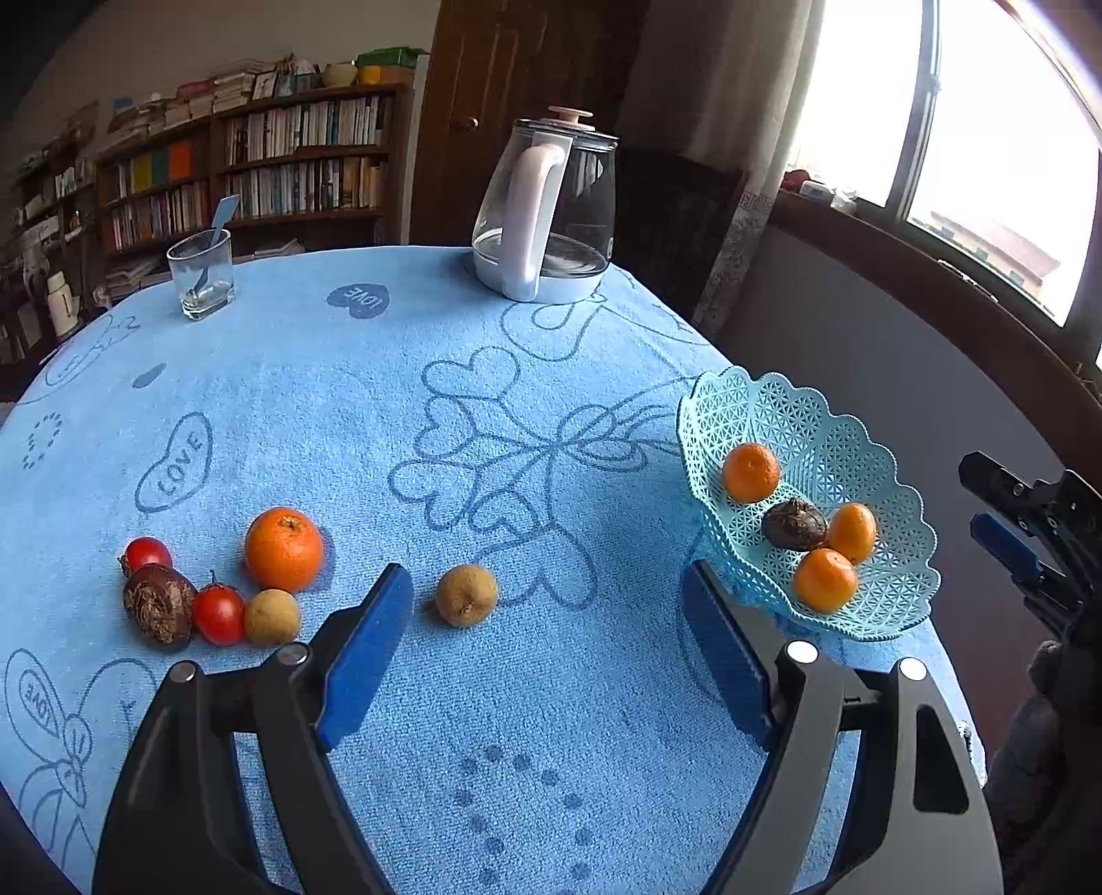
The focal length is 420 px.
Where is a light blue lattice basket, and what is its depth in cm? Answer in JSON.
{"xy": [855, 441], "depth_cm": 27.3}
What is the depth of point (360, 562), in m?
0.186
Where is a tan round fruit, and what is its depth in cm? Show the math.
Position in the image: (467, 594)
Edges: (435, 596), (498, 596)
Size in pixels = 498 - 435 = 63 px
Physical size: about 2.7 cm
Distance = focal length * physical size / size in pixels = 420 * 2.7 / 63 = 18.0 cm
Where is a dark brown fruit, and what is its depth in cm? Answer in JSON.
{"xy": [794, 525], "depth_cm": 21.6}
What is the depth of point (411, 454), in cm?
24.0
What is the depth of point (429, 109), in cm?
124.3
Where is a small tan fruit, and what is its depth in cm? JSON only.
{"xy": [273, 617], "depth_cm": 13.7}
